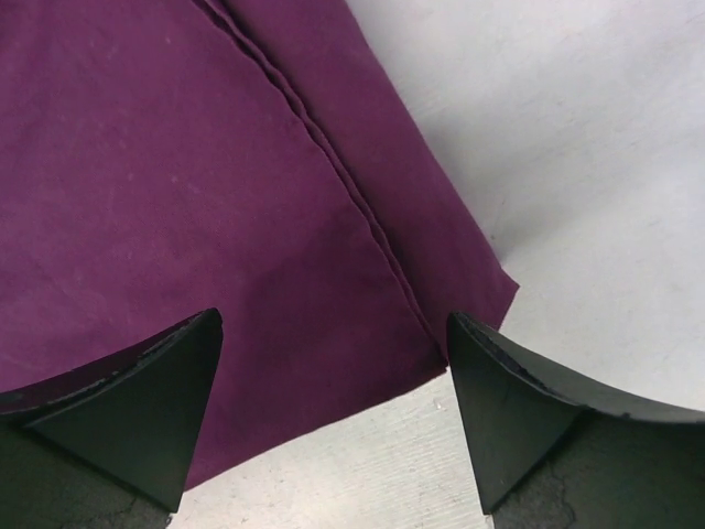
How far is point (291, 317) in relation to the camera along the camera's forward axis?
17.9 centimetres

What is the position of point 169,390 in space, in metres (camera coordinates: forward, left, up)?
(0.108, 0.046, -0.030)

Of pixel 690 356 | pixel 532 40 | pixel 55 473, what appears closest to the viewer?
pixel 55 473

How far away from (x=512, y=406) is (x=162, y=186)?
0.166 m

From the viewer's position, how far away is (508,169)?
0.211m

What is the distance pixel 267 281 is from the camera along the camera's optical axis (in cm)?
18.2

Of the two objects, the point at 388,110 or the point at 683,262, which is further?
the point at 683,262

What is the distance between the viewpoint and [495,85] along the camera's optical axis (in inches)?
7.97

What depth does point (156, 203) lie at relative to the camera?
0.629ft

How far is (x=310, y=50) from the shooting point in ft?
0.473

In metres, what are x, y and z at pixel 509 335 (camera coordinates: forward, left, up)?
(0.231, -0.085, -0.035)

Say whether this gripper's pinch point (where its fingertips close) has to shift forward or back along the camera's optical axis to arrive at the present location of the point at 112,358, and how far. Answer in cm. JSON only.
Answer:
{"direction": "back", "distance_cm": 5.0}

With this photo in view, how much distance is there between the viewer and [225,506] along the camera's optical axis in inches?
11.13

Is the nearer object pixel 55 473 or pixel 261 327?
pixel 55 473

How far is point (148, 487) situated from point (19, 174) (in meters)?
0.175

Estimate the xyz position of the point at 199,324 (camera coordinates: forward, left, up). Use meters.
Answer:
(0.130, 0.045, -0.017)

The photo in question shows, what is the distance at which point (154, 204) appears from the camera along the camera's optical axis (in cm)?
19.2

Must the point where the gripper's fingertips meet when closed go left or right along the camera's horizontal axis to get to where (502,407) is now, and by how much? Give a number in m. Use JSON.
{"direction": "right", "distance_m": 0.040}

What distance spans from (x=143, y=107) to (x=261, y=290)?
0.093m

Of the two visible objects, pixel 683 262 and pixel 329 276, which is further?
pixel 683 262

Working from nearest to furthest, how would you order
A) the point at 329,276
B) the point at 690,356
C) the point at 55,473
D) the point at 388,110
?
the point at 55,473, the point at 388,110, the point at 329,276, the point at 690,356

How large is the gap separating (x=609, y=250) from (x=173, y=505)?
0.215m

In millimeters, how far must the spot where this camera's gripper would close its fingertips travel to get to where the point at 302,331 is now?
34

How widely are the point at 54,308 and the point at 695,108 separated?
0.314 metres

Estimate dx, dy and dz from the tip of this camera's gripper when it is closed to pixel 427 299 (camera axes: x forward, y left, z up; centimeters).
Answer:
(1.6, -3.5, 0.6)

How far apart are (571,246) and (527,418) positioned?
0.157 metres

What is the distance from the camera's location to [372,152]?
151 mm
